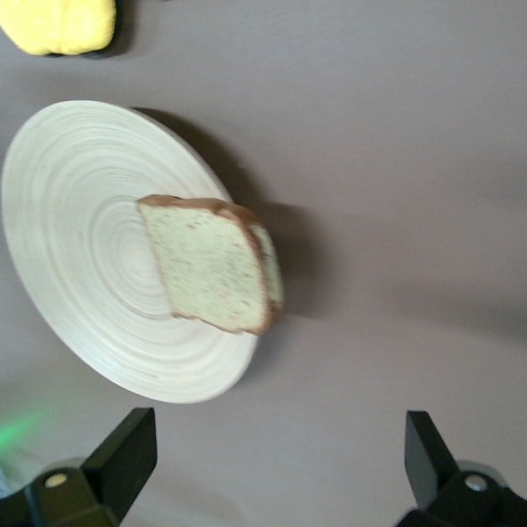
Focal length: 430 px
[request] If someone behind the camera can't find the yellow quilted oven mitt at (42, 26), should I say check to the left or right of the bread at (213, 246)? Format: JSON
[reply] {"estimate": "left"}
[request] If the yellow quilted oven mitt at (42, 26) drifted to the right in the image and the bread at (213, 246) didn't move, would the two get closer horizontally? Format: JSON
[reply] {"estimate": "yes"}
